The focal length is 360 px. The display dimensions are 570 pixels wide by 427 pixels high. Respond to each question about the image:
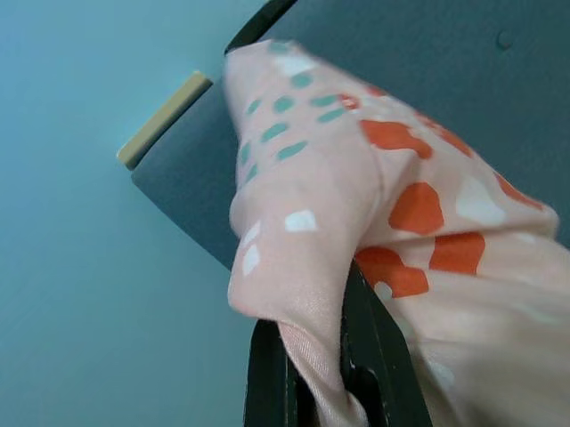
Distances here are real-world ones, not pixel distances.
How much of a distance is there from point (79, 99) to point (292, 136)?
370 mm

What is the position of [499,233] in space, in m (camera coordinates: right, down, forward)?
(0.071, 0.008, 0.119)

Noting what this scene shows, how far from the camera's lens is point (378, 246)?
117 millimetres

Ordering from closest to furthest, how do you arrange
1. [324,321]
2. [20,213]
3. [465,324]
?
[324,321]
[465,324]
[20,213]

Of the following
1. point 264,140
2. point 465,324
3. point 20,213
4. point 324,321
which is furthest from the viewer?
point 20,213

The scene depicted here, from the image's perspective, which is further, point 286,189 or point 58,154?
point 58,154

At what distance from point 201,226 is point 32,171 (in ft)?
0.658

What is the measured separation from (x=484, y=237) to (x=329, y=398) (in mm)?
83

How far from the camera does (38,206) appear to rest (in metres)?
0.396

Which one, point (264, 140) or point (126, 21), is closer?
point (264, 140)

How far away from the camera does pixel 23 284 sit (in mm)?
393

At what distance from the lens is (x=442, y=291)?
0.108 m

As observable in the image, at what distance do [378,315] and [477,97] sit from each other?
1.712 feet

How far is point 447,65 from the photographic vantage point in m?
0.476

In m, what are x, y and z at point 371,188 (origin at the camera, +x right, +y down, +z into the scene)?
(0.025, -0.006, 0.105)

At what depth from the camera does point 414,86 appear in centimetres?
45.8

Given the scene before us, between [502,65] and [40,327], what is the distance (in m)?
0.684

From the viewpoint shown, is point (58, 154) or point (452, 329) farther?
point (58, 154)

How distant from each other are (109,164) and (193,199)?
127 mm

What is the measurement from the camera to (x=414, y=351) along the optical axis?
9.6 cm

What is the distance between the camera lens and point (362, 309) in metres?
0.074

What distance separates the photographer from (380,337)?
0.230 ft

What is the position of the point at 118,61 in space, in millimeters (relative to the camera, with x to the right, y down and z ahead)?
(-192, -168, 412)
